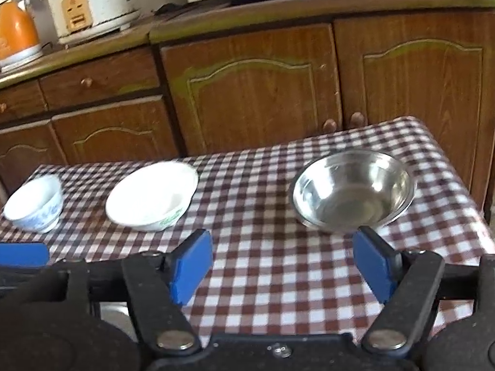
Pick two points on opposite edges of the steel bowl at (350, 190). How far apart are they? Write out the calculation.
Actual size ≈ 16.4 cm
Edges: (292, 202), (414, 179)
Size in the image = sqrt((414 - 292)^2 + (202 - 179)^2) = 124 px
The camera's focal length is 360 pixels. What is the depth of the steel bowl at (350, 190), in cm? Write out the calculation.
Depth = focal length * actual size / size in the image = 360 * 16.4 / 124 = 47.6 cm
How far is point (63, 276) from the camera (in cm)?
7.5
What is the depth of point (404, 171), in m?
0.468
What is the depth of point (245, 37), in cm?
69.6
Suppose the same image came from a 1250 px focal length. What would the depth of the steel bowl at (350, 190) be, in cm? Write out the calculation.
Depth = focal length * actual size / size in the image = 1250 * 16.4 / 124 = 165.3 cm
